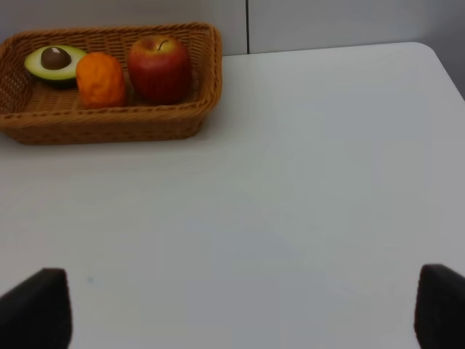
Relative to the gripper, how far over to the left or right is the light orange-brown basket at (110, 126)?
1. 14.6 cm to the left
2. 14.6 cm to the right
1
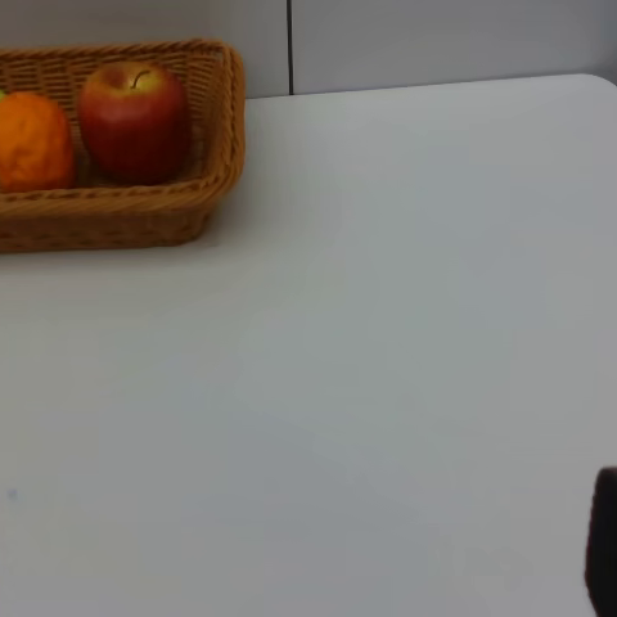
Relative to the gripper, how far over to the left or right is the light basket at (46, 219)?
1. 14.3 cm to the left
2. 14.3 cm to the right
1
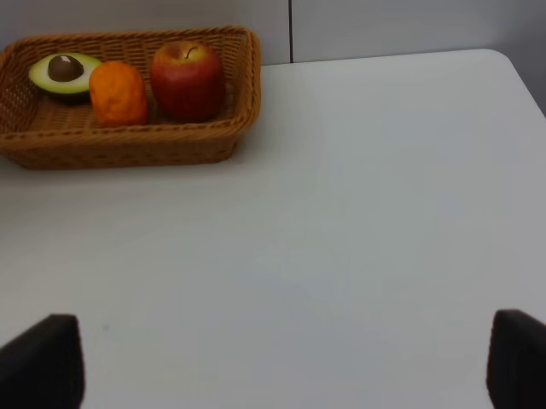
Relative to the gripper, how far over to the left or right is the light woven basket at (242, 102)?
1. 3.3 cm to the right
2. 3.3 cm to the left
2
